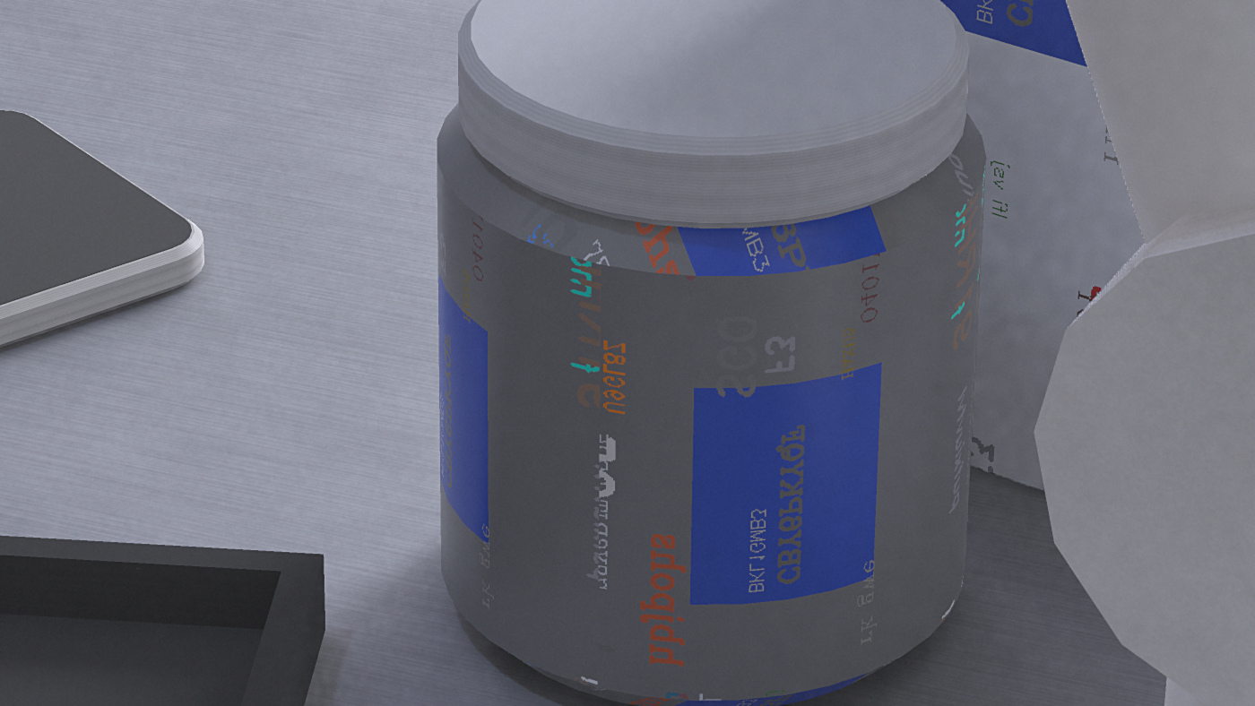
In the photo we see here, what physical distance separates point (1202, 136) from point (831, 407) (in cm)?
15.0

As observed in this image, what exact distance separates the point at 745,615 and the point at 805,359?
0.145 feet

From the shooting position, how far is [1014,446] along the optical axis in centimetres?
79.3

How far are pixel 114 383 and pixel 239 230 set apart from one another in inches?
2.39

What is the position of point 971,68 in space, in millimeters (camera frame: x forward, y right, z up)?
(767, 56, 46)

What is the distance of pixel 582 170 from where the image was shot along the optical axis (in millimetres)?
692

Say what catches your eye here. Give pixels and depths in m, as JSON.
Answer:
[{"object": "jar", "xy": [707, 340], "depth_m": 0.696}]

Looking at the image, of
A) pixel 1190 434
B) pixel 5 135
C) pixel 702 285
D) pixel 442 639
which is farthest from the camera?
pixel 5 135

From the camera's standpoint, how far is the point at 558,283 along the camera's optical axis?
69.9cm

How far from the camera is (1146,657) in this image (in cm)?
58.7

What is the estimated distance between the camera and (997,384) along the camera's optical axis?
79.0 cm

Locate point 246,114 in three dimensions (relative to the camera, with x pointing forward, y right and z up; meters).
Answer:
(0.918, -0.074, 0.046)

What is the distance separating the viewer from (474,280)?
2.341 feet

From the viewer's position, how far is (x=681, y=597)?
717mm

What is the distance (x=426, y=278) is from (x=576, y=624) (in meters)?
0.147

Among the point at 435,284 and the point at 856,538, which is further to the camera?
the point at 435,284

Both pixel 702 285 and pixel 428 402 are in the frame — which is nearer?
pixel 702 285

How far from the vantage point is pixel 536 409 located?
0.712 meters
